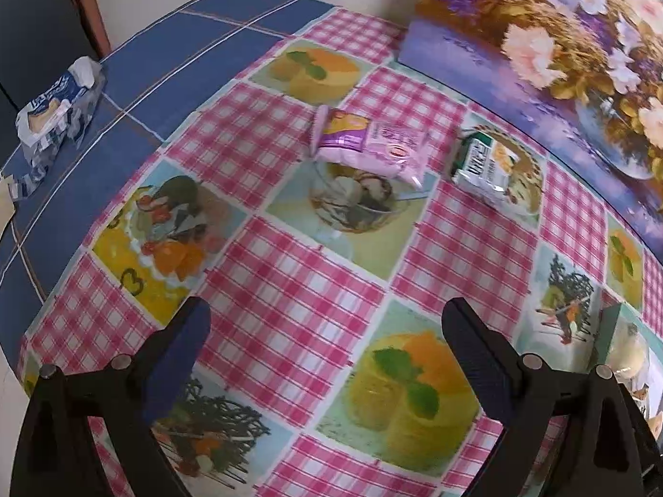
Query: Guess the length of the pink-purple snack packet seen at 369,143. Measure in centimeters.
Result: 11.0 centimeters.
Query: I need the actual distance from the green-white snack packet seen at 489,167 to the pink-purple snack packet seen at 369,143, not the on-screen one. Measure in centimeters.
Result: 12.2 centimeters.
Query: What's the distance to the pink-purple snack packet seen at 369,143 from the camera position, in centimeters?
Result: 23.6 centimeters.
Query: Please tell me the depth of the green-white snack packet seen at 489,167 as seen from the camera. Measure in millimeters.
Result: 247 millimeters.
